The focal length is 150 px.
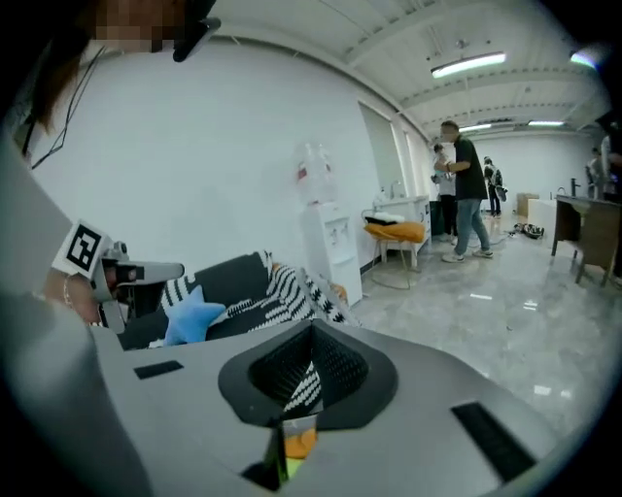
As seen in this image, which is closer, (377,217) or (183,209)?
(183,209)

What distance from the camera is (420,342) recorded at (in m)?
0.654

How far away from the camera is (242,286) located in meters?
0.822

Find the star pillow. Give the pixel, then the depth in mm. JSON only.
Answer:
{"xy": [190, 315], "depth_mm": 519}

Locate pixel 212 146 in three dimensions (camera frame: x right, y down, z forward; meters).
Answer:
(-0.640, -0.660, 0.727)

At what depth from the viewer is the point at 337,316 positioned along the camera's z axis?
0.483m

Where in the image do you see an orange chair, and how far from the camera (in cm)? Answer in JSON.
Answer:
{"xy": [398, 233], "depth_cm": 112.4}

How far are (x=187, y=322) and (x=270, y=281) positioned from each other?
51.5 centimetres

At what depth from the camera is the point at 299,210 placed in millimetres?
1133

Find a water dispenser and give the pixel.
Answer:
(328, 243)

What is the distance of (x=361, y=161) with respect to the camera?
1534 millimetres

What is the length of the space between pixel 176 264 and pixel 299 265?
99.5cm

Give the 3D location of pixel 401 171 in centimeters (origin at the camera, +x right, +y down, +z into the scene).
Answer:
(180.7, -155.2, 249.2)

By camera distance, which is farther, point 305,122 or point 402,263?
point 402,263

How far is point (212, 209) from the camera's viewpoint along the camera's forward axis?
78.4 cm

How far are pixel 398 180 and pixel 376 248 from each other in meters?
1.628

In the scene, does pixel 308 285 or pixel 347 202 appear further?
pixel 347 202

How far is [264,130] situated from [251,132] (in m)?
0.111

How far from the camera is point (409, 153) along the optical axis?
264.3cm

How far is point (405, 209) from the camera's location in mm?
1418
